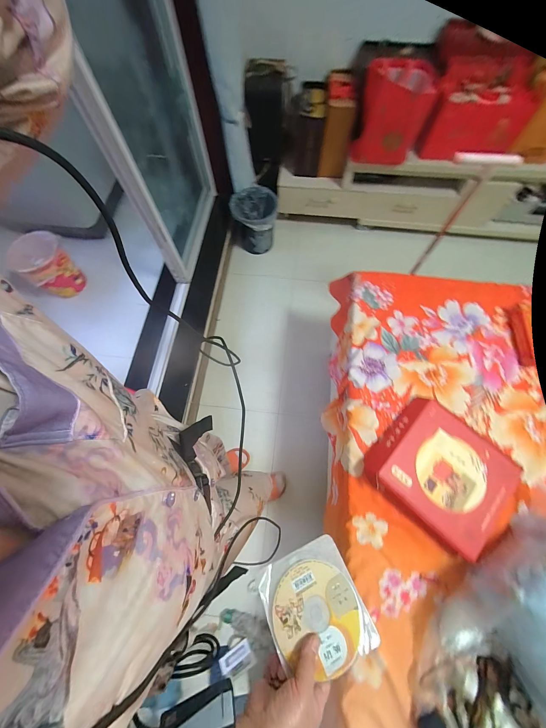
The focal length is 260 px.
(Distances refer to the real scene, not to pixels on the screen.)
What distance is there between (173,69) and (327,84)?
769 millimetres

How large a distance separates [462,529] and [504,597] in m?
0.13

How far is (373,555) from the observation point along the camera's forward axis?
2.148 ft

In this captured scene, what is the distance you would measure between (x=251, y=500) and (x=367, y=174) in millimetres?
1704

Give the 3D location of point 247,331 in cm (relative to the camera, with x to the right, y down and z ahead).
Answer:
(-17.5, -22.5, 181.7)

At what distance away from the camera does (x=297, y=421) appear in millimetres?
1292

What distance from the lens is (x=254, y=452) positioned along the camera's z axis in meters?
1.27

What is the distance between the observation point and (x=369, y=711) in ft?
1.82

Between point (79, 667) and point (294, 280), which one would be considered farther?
point (294, 280)

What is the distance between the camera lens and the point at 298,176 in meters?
1.58

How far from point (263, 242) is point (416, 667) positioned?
1768mm

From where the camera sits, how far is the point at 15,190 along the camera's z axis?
1.30 metres

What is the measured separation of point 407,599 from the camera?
60.7cm

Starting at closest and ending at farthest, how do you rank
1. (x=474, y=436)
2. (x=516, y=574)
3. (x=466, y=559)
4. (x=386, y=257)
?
(x=516, y=574) → (x=466, y=559) → (x=474, y=436) → (x=386, y=257)

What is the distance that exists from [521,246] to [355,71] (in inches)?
58.61

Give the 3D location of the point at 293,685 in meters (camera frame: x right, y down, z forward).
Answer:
(0.022, 0.355, 0.290)

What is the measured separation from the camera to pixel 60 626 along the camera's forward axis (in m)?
0.13

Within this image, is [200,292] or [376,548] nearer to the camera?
[376,548]

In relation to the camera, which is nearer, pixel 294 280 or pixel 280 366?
pixel 294 280

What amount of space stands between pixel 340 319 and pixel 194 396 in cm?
75.0

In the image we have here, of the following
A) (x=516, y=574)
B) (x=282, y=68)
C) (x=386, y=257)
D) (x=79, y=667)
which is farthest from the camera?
(x=386, y=257)

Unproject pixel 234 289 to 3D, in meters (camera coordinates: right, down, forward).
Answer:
(-0.253, -0.485, 1.710)

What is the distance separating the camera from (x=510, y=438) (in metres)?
0.73
